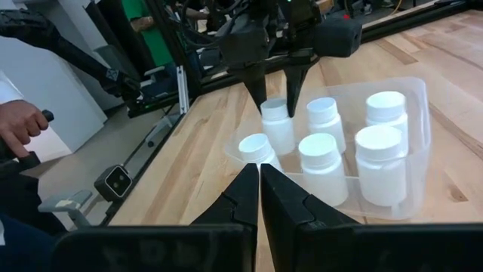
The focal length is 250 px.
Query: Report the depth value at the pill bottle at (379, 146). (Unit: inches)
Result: Seen from the camera, the pill bottle at (379, 146) lies at a depth of 8.2 inches.
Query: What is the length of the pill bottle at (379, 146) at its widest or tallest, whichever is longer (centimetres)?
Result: Lengthwise, the pill bottle at (379, 146) comes in at around 7.3 centimetres.
